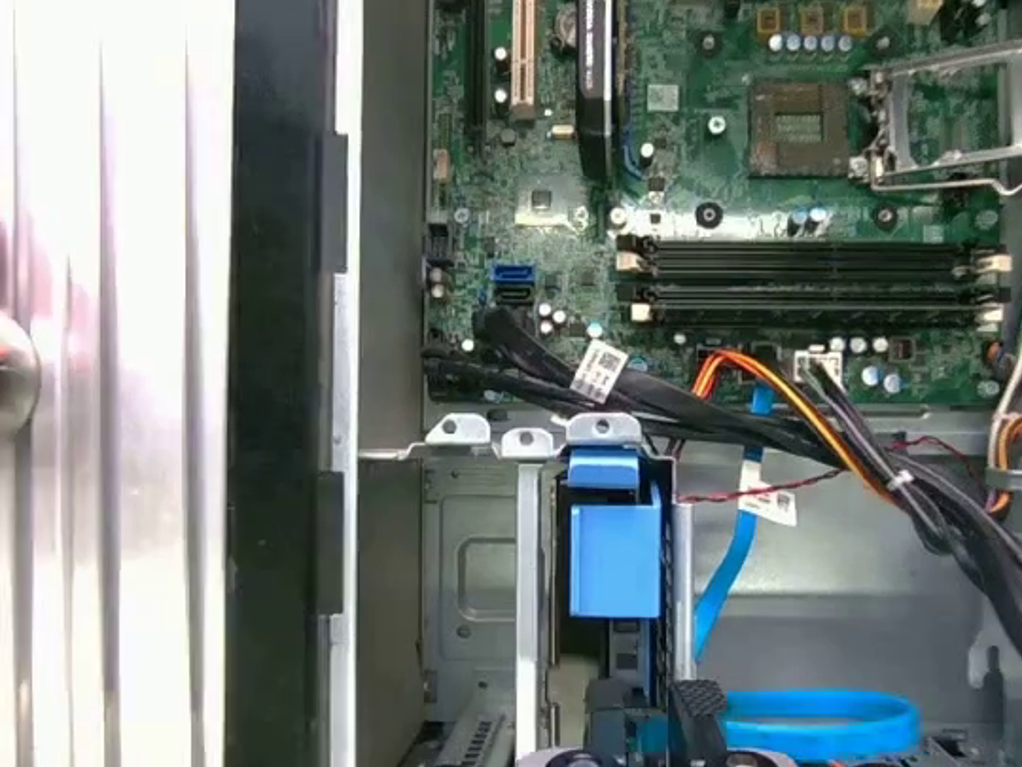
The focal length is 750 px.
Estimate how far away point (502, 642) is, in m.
0.33
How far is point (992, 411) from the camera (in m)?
0.32
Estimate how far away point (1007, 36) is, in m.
0.32
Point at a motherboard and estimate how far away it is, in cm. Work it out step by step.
Location: (757, 173)
Edges: (428, 181), (994, 185)
Size in the image = √((994 − 428)² + (185 − 181)²) = 566 px
Physical size ≈ 24.0 cm
Distance from the camera = focal length × physical size ÷ size in the image = 750 × 24.0 ÷ 566 = 31.8 cm
